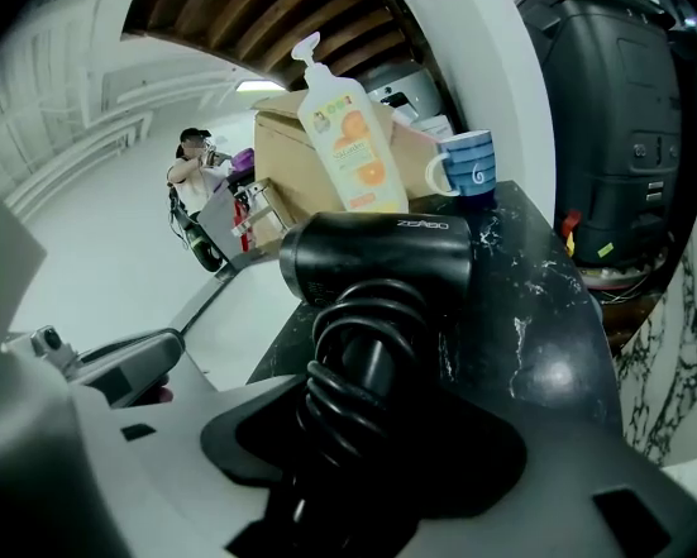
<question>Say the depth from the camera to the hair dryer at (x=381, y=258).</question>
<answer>10.1 cm</answer>
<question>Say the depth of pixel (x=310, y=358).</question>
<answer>16.3 cm</answer>
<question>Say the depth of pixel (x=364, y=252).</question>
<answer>10.3 cm</answer>
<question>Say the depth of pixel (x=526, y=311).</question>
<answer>10.2 cm</answer>
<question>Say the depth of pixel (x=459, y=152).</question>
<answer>19.4 cm</answer>
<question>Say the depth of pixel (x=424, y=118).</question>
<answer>86.1 cm</answer>
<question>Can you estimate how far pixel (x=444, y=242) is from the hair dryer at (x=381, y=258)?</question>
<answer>3.6 cm</answer>
